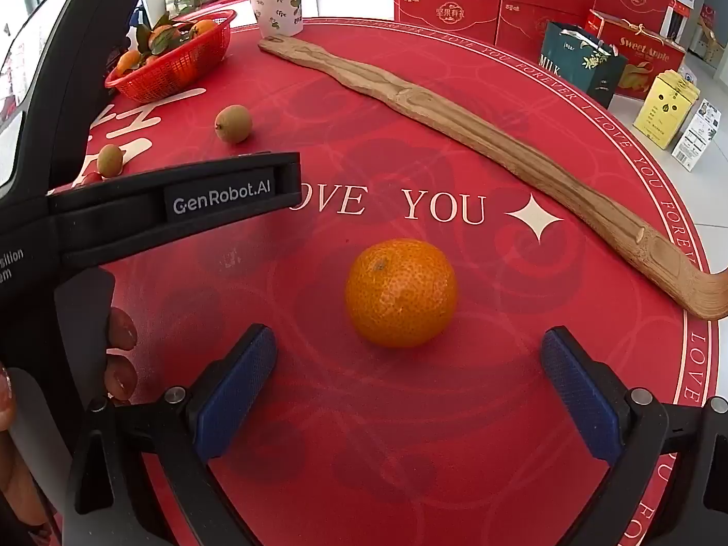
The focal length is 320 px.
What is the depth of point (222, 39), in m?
0.241
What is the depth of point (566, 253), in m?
0.136
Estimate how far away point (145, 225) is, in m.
0.061
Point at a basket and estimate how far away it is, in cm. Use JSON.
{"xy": [187, 63], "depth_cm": 21.8}
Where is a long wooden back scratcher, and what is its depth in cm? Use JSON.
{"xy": [669, 264], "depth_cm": 12.1}
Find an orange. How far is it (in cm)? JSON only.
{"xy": [399, 292], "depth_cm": 9.2}
